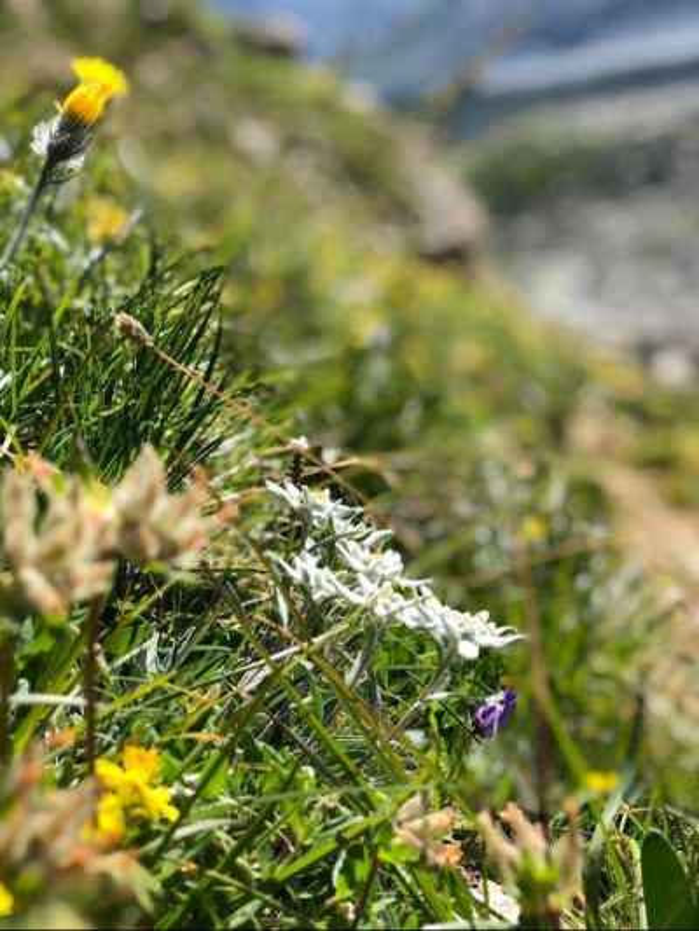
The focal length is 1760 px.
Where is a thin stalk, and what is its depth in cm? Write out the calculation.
Location: (91, 680)
Edges: (89, 774), (95, 598)
Span in pixels = √((95 - 89)² + (774 - 598)²) = 176 px
Physical span ≈ 5.3 cm
Distance from the camera = focal length × physical span / span in pixels = 1760 × 5.3 / 176 = 53.0 cm
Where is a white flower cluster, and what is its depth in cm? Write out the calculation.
Location: (374, 575)
Edges: (268, 488), (498, 648)
Span in pixels = √((498 - 268)² + (648 - 488)²) = 280 px
Physical span ≈ 10.1 cm
Distance from the camera = focal length × physical span / span in pixels = 1760 × 10.1 / 280 = 63.5 cm
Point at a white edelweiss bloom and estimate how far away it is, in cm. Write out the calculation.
Location: (317, 507)
Edges: (266, 482), (367, 528)
Span in pixels = √((367 - 266)² + (528 - 482)²) = 111 px
Physical span ≈ 4.2 cm
Distance from the camera = focal length × physical span / span in pixels = 1760 × 4.2 / 111 = 66.6 cm
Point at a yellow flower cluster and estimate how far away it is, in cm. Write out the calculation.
Location: (131, 793)
Edges: (110, 844), (149, 750)
Span in pixels = √((149 - 110)² + (844 - 750)²) = 102 px
Physical span ≈ 3.2 cm
Distance from the camera = focal length × physical span / span in pixels = 1760 × 3.2 / 102 = 55.2 cm
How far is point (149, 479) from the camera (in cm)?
50.4
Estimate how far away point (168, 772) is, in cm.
59.8
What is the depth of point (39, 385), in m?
0.79
